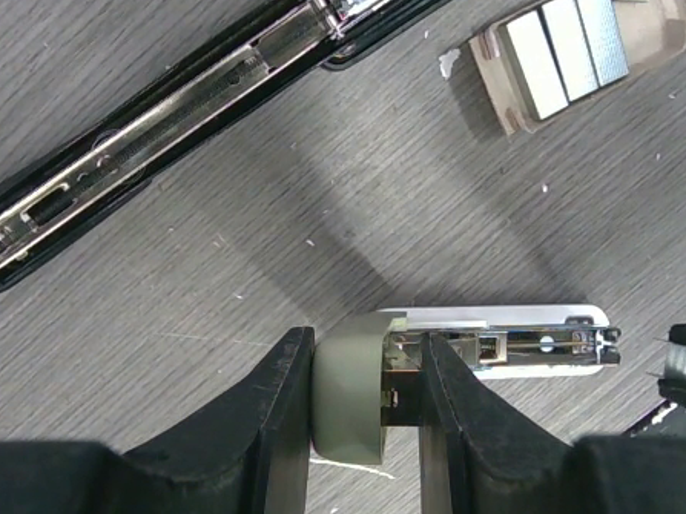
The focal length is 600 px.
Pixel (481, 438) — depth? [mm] 80 mm, roughly.
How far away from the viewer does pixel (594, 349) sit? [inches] Somewhere near 9.0 in.
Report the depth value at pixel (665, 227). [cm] It's about 24.9 cm away.
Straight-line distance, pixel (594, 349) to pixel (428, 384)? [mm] I'd say 148 mm.
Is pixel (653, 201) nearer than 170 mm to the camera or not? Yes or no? No.
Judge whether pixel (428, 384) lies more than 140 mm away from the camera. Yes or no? No.
